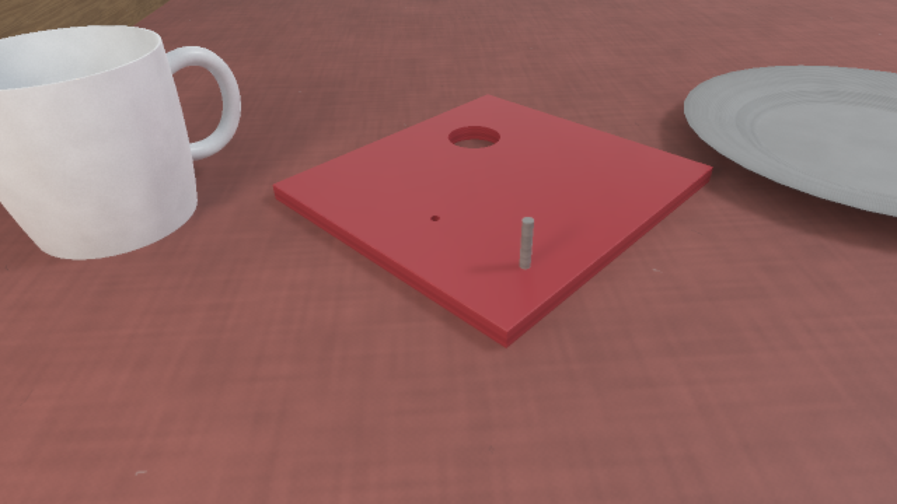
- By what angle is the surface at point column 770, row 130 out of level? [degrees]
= 0
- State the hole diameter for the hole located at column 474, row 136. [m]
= 0.034
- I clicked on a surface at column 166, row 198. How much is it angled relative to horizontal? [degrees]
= 82
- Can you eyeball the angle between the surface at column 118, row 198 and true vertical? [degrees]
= 6
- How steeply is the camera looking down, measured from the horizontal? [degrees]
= 36
